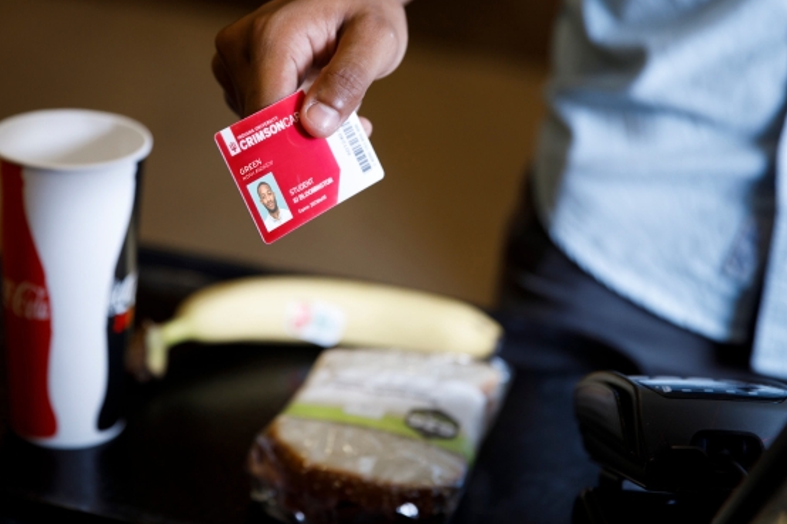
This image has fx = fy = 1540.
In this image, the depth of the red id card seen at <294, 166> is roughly 693 millimetres.
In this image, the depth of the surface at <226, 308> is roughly 937 millimetres.
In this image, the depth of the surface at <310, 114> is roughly 684 millimetres.
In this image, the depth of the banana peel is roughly 952 millimetres.
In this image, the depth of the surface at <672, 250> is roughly 1013 millimetres.
